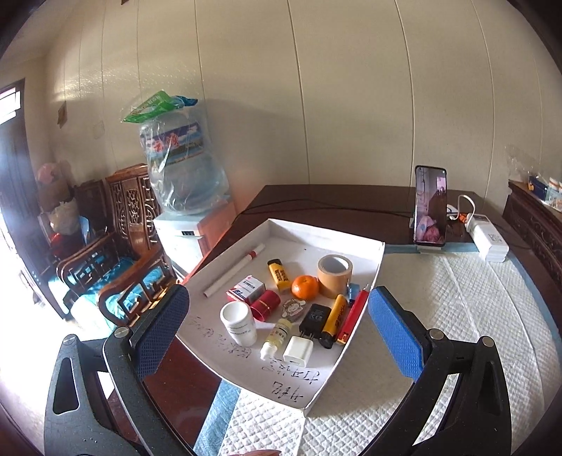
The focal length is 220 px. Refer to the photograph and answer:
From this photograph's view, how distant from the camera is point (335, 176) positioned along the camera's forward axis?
756mm

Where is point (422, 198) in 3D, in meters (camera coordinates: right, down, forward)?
(0.284, -0.061, 0.355)

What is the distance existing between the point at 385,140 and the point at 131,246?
139.2 centimetres

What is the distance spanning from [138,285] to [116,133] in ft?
2.909

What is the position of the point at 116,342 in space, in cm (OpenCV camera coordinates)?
(-6.1, 4.3, 5.6)

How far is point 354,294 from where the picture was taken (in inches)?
11.01

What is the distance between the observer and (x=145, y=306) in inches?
31.35

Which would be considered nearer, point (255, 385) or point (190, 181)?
point (255, 385)

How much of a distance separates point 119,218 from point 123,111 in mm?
783

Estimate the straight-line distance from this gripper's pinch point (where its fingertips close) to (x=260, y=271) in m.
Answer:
0.253

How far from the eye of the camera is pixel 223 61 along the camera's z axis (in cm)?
62.2

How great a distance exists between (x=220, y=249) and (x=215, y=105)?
610mm

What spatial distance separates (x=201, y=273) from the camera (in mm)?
334

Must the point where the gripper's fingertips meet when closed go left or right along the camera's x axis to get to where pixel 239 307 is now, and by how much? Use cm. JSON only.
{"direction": "left", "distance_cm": 4.4}

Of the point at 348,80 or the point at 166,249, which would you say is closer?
the point at 348,80

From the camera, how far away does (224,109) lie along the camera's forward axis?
28.69 inches

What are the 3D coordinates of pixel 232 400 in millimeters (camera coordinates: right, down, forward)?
(-50, 190, 180)

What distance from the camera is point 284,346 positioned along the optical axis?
241mm

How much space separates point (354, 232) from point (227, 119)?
0.639 m

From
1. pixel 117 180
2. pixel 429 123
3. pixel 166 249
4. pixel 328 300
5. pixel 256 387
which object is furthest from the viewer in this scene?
pixel 117 180

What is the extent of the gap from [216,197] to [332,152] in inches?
17.58

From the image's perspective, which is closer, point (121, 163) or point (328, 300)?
point (328, 300)

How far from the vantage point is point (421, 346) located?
0.188ft

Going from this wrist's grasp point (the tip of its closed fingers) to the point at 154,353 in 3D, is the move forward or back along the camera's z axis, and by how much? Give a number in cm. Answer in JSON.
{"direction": "back", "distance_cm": 6.4}

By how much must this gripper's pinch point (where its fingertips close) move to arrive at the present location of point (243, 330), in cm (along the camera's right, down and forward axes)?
(-3.9, 8.1, 9.6)

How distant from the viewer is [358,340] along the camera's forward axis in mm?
234

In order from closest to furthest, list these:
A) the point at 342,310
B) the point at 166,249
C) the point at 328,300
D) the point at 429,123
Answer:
the point at 342,310, the point at 328,300, the point at 429,123, the point at 166,249
